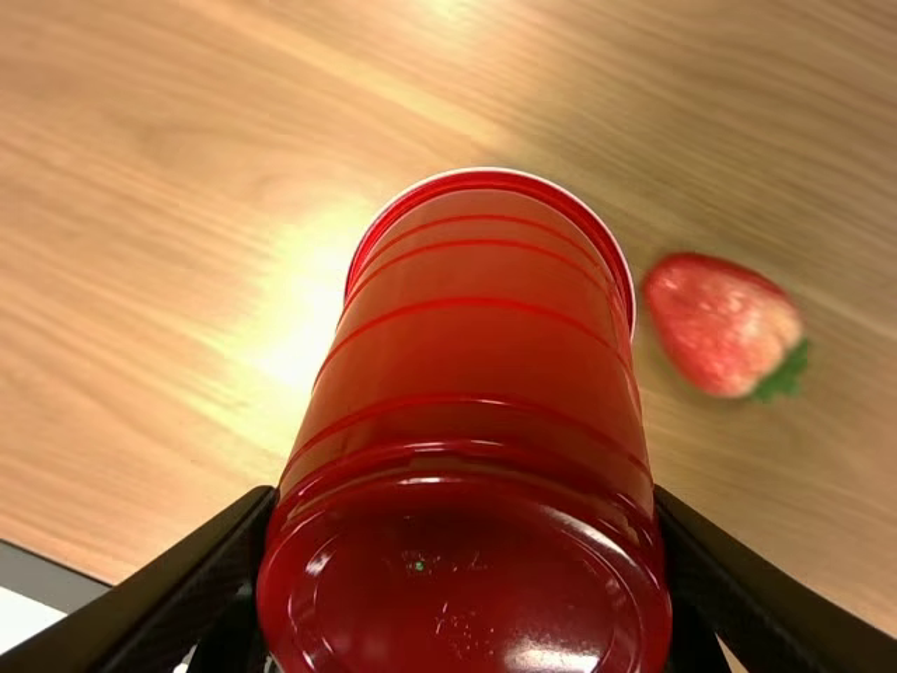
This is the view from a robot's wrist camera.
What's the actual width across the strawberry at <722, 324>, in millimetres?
60 mm.
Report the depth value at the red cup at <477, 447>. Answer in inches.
2.8 in.
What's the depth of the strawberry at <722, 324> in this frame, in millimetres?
244 mm.
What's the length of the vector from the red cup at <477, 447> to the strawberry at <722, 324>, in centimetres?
21.0 cm.
